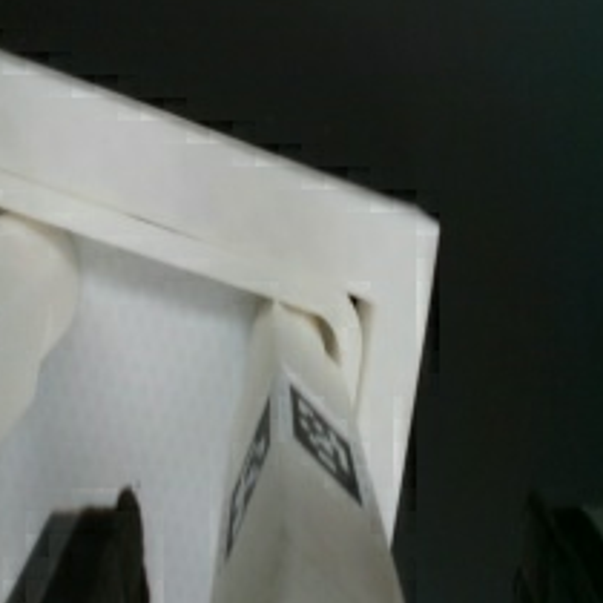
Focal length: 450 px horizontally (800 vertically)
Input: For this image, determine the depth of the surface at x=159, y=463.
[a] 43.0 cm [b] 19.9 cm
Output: [b] 19.9 cm
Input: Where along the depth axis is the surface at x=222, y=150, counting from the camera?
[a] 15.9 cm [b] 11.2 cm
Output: [a] 15.9 cm
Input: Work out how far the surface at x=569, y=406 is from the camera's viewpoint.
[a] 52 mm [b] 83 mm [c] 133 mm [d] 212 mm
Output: [d] 212 mm
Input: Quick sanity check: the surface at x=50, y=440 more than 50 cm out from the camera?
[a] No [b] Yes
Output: [a] No
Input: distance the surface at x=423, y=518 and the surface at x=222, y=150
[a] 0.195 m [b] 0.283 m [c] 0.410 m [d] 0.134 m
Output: [d] 0.134 m
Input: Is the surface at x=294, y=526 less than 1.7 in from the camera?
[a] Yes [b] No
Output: [b] No
